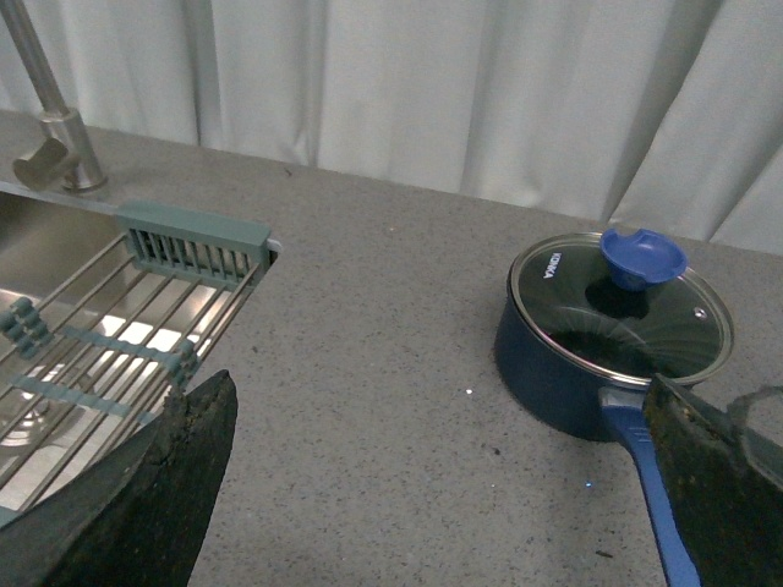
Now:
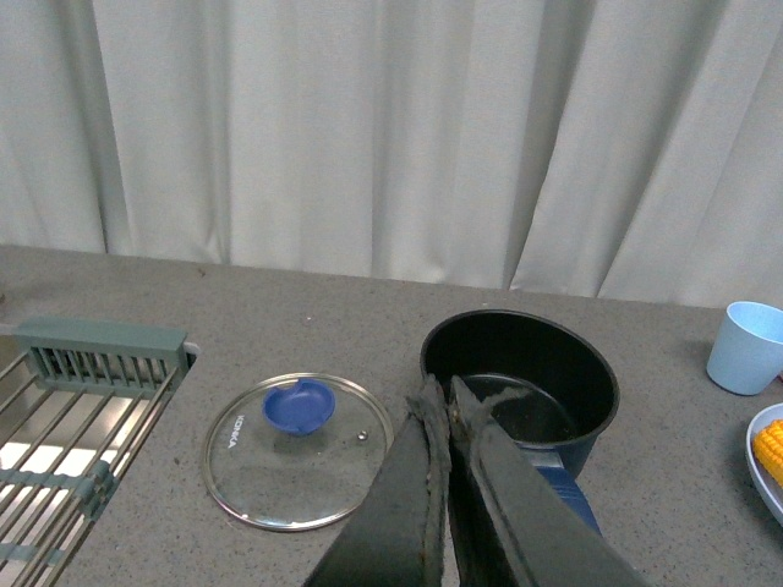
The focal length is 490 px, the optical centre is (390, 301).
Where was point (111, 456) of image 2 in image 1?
[195, 339]
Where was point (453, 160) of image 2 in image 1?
[569, 68]
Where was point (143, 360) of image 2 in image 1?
[228, 252]
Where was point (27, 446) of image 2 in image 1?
[123, 321]
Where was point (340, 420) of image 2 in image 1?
[416, 332]
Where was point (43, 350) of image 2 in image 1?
[140, 233]
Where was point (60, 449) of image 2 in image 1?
[151, 327]
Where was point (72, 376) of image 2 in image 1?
[164, 260]
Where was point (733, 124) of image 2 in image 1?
out of view
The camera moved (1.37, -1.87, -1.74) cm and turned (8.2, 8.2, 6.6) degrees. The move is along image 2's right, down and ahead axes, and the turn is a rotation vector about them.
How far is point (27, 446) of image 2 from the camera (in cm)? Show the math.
Match in image 1: (123, 321)
Lens distortion: small
Corrected for the turn = (123, 321) rotated by (-8.2, -8.2, -6.6) degrees = (25, 437)
Shift in y = 437 - 446 = -9 px, too small to triangulate
Depth by eye ≈ 50.3 cm
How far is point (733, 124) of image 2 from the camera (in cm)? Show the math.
Match in image 1: out of view, so can't triangulate
Depth by eye ≈ 54.3 cm
